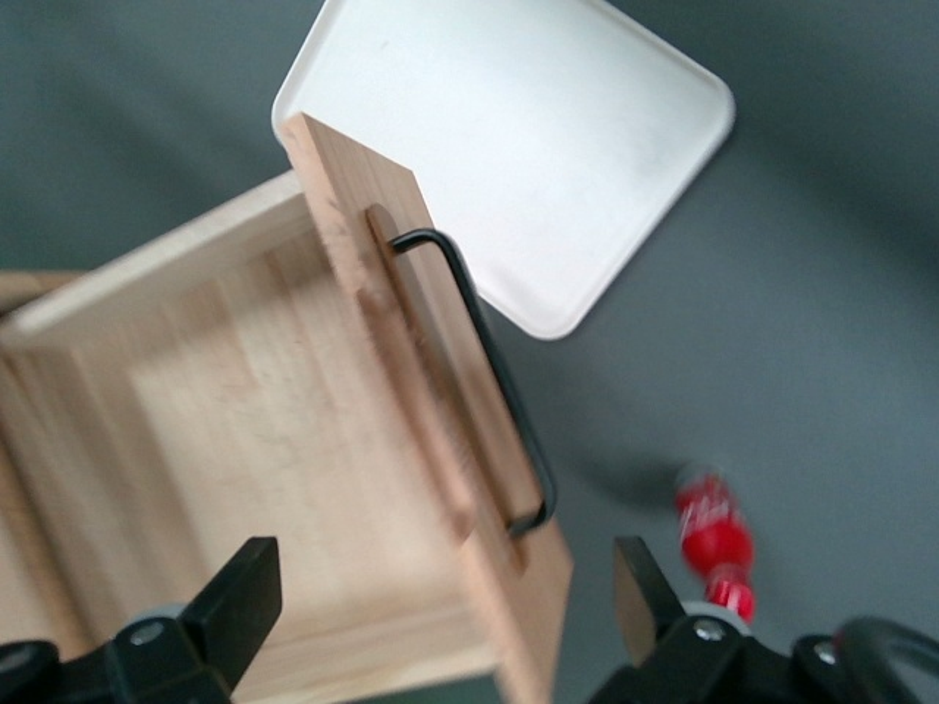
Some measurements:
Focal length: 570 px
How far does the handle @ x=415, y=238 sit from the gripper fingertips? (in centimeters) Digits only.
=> 13.7
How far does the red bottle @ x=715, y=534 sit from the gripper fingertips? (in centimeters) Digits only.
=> 32.8
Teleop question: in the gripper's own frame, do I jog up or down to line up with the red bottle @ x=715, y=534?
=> down
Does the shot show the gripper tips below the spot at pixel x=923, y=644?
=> no
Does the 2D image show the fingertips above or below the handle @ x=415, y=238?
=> below
